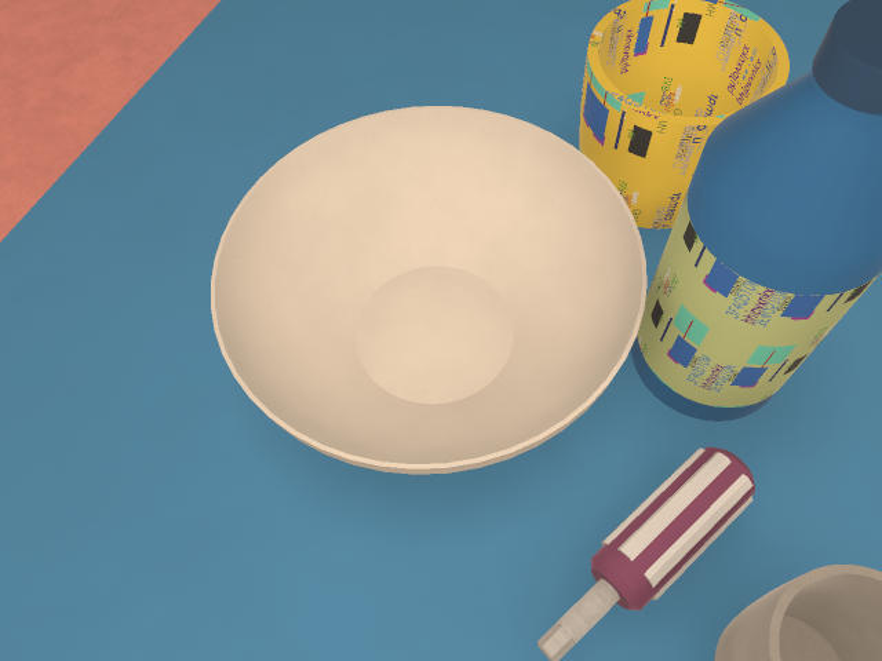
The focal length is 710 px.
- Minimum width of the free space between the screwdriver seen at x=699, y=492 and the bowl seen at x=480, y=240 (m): 0.046 meters
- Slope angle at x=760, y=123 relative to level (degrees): 59 degrees
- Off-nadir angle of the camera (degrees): 30 degrees
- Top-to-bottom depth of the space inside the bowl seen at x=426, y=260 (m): 0.057 meters
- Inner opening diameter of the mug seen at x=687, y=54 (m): 0.077 meters
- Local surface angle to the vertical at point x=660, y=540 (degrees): 83 degrees
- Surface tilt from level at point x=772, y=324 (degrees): 90 degrees
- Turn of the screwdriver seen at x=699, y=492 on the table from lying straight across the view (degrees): 41 degrees
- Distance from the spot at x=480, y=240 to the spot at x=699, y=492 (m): 0.152 meters
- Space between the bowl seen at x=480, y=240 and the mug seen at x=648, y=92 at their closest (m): 0.021 meters
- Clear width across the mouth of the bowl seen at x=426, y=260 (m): 0.168 meters
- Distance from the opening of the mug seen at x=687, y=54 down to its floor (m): 0.069 meters
